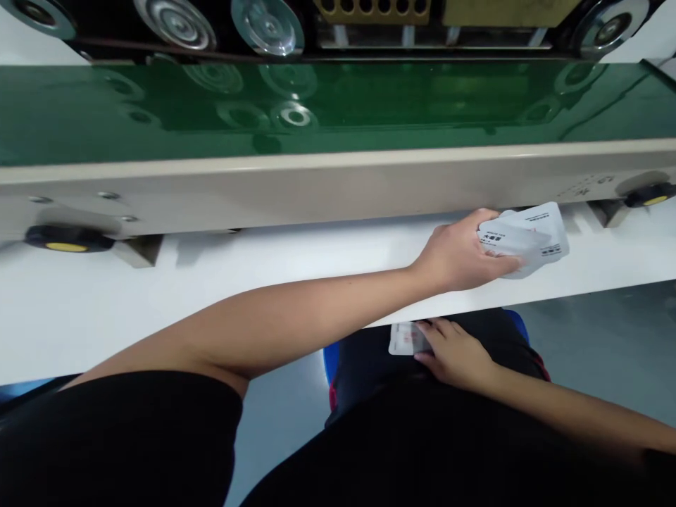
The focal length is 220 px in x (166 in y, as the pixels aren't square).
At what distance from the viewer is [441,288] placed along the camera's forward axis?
0.19 metres

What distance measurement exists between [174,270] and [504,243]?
0.36 meters

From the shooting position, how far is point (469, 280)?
17.7 cm

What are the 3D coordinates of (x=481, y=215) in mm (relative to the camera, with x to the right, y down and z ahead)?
(129, -46, 178)

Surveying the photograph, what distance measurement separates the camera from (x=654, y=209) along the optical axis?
0.680 ft

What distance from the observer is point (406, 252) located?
0.27 metres

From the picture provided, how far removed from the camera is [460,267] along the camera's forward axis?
17.7cm

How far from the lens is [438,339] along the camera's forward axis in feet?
0.98

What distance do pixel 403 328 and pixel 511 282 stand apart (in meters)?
0.20

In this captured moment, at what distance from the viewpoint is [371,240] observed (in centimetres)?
28.1

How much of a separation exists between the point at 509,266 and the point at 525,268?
0.05 metres

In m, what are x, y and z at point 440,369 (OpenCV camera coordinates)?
(0.138, 0.211, 0.281)

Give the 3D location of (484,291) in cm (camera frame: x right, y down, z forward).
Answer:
(16.5, 5.8, 22.3)

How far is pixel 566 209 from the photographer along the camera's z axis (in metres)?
0.24

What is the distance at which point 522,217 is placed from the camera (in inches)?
6.00

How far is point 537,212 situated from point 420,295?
0.14m
